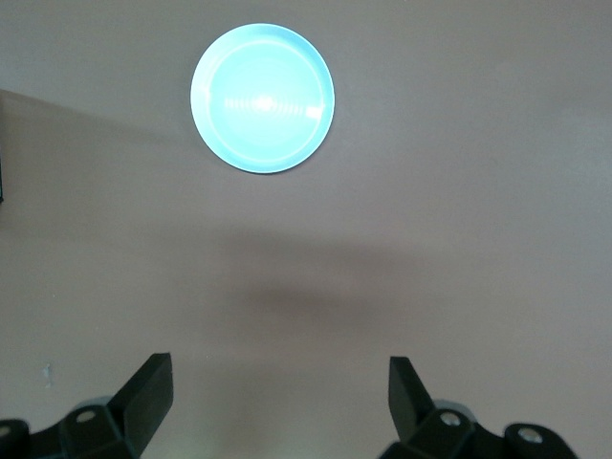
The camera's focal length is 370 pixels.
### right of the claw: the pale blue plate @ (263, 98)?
Nope.

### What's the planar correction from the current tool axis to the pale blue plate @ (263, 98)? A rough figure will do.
5 cm to the left, 20 cm up.

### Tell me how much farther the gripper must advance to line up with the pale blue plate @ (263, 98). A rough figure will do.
35 cm.

